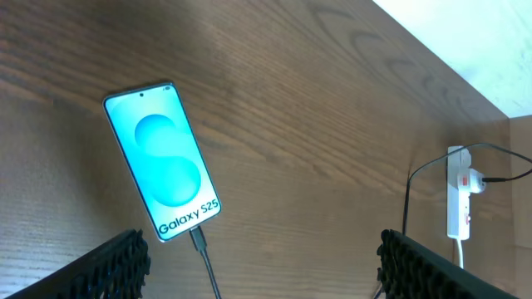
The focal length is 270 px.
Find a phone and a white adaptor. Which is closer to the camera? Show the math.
Phone: at (145, 111), depth ~ 25.8 cm
White adaptor: at (466, 183), depth ~ 57.6 cm
Depths: 25.8 < 57.6
Answer: phone
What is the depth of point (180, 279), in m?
0.271
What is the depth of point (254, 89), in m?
0.342
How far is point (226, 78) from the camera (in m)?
0.321
